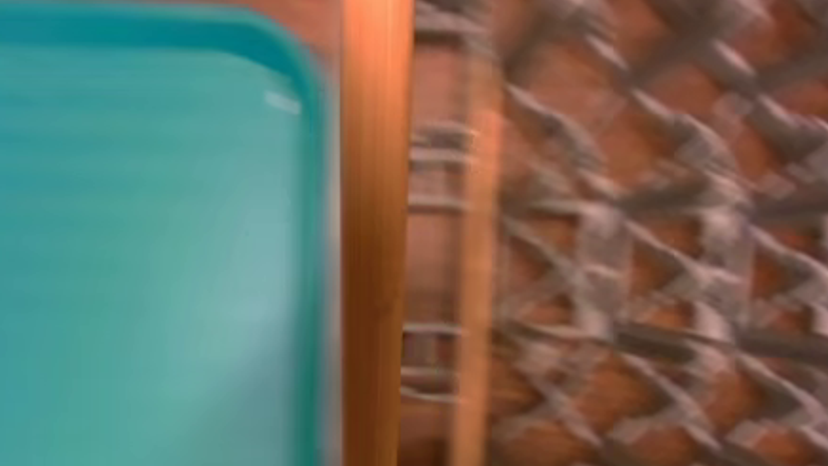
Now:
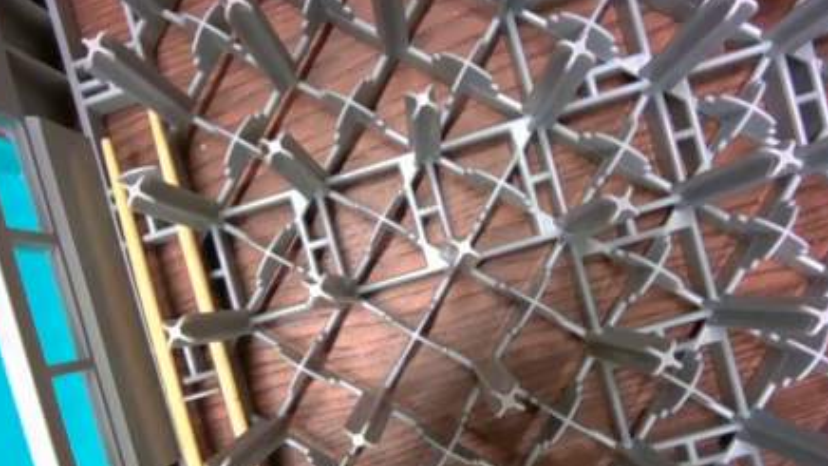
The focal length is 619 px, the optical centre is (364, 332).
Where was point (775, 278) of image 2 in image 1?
out of view
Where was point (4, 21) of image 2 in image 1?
out of view
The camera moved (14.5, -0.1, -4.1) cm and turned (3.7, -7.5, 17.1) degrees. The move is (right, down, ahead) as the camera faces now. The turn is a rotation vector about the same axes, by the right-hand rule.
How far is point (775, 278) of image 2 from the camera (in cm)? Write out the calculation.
Match in image 1: out of view, so can't triangulate
Estimated depth ≈ 27.9 cm
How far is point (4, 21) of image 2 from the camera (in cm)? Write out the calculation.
Match in image 1: out of view, so can't triangulate
Estimated depth ≈ 26.8 cm
